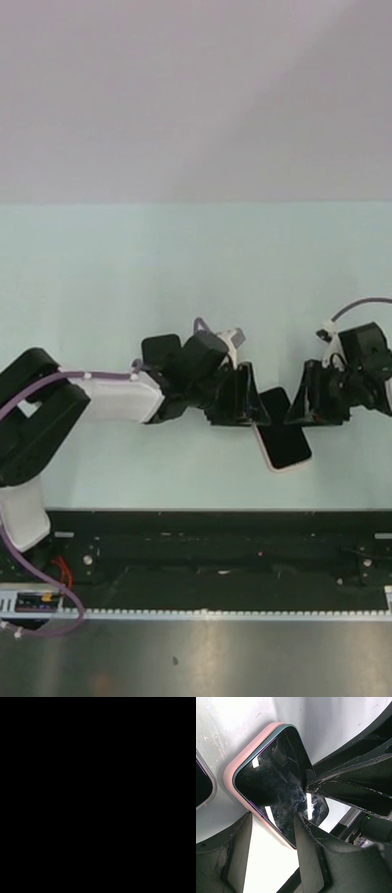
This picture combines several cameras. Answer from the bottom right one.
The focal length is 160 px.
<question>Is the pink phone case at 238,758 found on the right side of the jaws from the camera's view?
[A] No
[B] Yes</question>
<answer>A</answer>
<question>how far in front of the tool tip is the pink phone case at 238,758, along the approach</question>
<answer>0.8 in</answer>
